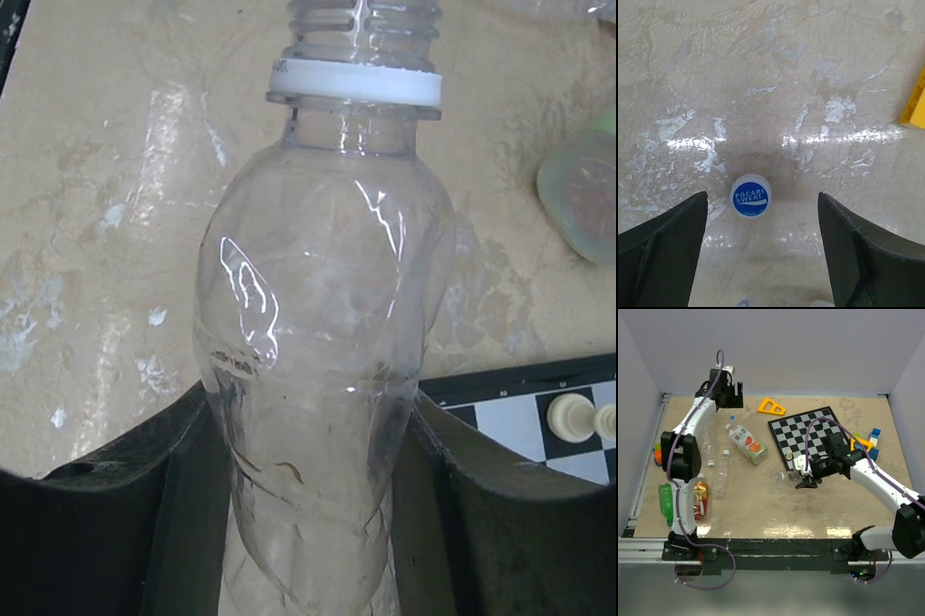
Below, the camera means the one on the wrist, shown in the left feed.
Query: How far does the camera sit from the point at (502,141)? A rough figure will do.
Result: 0.31m.
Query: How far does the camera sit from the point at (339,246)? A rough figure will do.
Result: 0.08m.
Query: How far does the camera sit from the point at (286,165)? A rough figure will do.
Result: 0.09m.
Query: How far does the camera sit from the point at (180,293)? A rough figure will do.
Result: 0.27m.
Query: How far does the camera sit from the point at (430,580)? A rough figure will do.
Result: 0.08m.
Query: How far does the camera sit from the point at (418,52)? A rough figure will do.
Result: 0.08m.
